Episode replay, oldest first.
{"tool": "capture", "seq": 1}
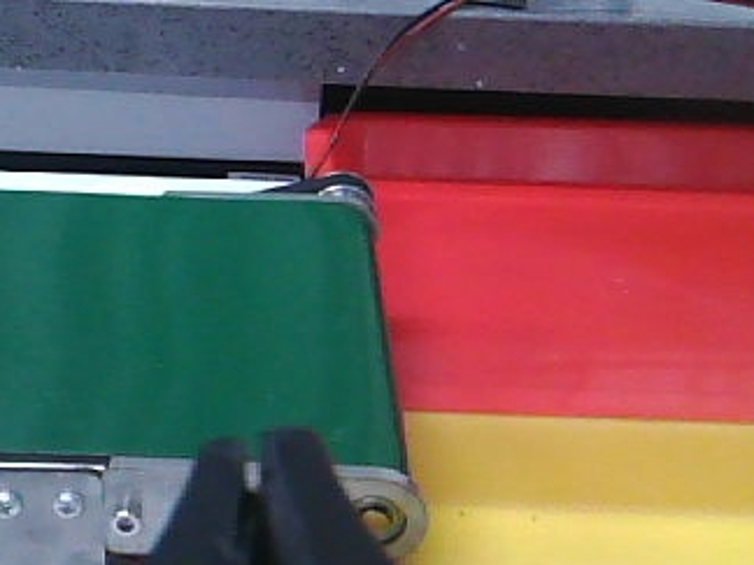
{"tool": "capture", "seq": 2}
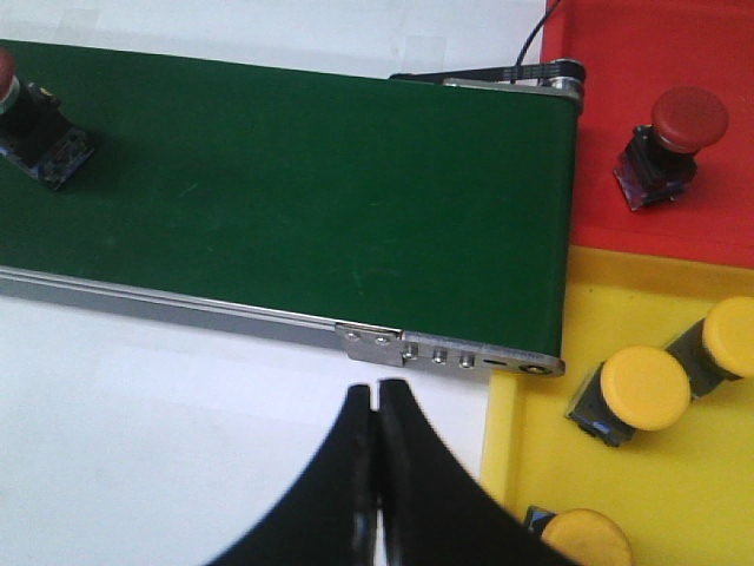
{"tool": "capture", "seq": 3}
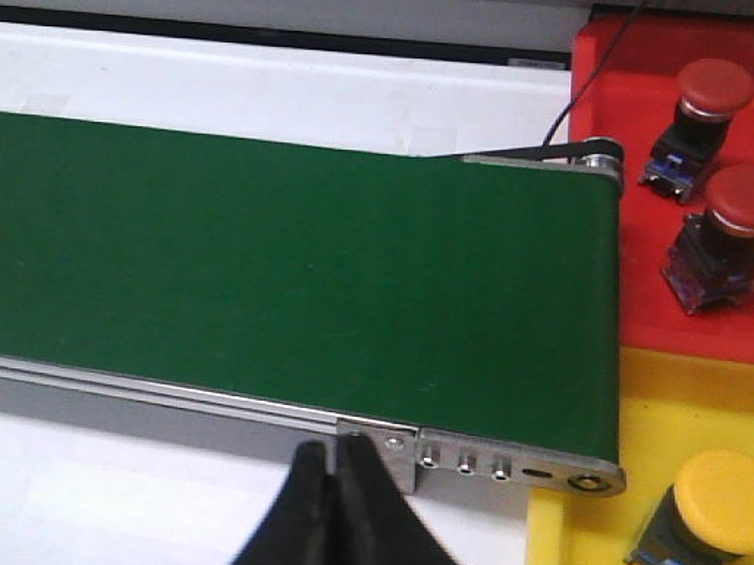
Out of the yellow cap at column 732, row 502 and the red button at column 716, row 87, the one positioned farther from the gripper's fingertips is the red button.
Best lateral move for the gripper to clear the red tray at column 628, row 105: left.
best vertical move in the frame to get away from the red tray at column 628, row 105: down
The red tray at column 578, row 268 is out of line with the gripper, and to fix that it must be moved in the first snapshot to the left.
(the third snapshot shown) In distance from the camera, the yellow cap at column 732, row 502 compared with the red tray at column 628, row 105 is closer.
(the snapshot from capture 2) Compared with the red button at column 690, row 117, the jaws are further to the left in the image.
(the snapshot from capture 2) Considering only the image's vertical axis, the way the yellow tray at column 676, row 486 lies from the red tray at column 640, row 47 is down.
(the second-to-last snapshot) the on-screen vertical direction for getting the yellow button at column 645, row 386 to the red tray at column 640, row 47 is up
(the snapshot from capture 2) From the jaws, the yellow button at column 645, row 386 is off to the right as seen in the photo.
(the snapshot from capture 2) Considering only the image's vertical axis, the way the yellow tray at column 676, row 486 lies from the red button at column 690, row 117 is down.
